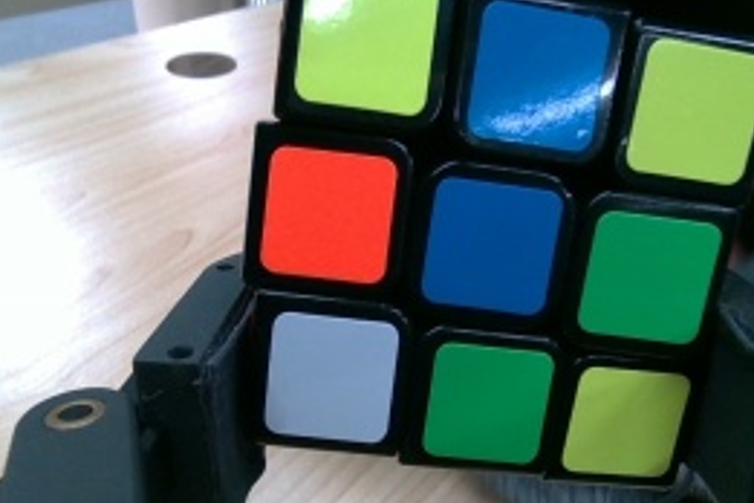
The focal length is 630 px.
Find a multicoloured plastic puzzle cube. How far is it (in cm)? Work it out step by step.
Pixel: (507, 218)
Edge pixels: (254, 184), (718, 280)
Apparent size = √((718 - 254)² + (280 - 184)²) = 474 px
True size ≈ 6.2 cm
Distance from the camera = focal length · true size / apparent size = 630 · 6.2 / 474 = 8.2 cm
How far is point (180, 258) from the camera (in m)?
0.276
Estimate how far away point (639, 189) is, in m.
0.080
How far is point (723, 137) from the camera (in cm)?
7.8
